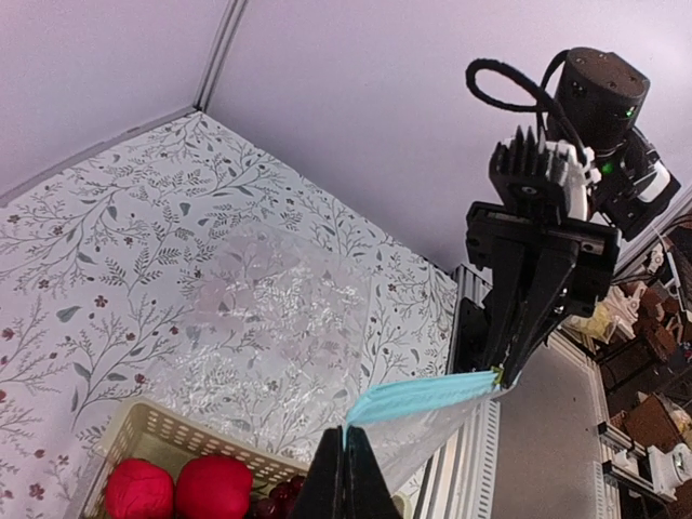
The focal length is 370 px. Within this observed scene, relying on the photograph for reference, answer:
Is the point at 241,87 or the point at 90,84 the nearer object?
the point at 90,84

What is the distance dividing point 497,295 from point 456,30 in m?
0.596

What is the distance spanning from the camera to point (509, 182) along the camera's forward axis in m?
0.150

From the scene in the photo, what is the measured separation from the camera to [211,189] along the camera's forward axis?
0.607 m

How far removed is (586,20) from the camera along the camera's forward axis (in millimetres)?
482

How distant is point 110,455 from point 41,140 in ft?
1.540

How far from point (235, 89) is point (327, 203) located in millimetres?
359

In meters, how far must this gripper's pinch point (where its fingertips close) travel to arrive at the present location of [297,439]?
0.347

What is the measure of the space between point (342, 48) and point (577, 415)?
0.958 metres

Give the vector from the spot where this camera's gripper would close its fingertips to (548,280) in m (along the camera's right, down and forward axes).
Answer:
(0.112, -0.038, 0.086)

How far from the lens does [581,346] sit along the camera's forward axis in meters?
0.904

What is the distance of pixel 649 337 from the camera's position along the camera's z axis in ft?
6.140

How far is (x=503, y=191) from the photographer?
163 millimetres

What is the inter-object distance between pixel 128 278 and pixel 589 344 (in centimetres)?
119.3

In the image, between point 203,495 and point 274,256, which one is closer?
point 203,495

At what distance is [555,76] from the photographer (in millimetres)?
546

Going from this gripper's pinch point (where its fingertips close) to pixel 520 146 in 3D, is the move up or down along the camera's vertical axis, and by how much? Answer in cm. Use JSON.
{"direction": "up", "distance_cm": 9.8}

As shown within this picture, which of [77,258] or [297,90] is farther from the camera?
[297,90]

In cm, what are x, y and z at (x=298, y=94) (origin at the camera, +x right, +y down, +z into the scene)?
(-9.4, -34.6, 74.3)

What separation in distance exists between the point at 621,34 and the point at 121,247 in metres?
0.922

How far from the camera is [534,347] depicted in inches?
7.86

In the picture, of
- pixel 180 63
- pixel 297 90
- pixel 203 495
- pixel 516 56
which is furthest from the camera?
pixel 297 90

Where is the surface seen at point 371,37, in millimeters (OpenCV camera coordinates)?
(57, -424, 634)

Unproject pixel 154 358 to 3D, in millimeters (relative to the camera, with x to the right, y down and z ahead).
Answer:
(-216, 119, 375)

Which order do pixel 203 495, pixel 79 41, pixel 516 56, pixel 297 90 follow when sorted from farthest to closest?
pixel 297 90 → pixel 516 56 → pixel 79 41 → pixel 203 495

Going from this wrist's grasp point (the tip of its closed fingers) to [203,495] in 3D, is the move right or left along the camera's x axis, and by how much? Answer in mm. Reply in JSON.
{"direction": "left", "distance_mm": 115}

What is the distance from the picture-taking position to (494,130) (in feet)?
2.161
